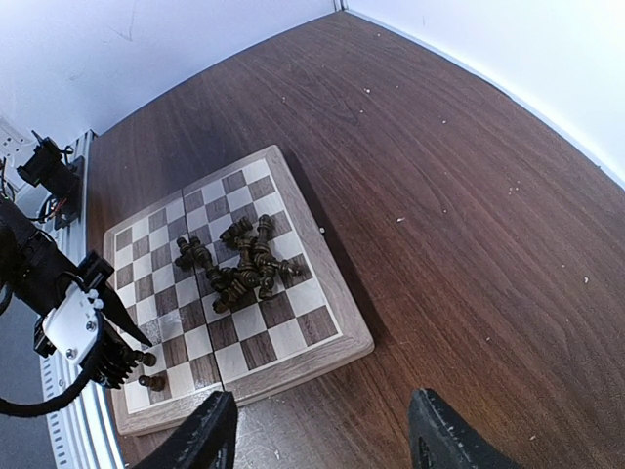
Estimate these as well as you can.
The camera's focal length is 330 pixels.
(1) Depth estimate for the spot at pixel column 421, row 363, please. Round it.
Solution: ~11 inches.
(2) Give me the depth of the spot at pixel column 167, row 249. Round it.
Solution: ~15 inches.
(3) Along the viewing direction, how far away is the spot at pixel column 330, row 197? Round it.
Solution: ~16 inches.
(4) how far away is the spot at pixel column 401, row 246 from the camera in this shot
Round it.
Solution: ~13 inches.
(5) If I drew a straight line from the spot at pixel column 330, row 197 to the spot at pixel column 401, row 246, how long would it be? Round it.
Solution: ~4 inches.
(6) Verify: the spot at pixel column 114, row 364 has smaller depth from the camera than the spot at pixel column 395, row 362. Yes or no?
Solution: Yes.
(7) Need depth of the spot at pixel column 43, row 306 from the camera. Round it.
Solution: ~8 inches.
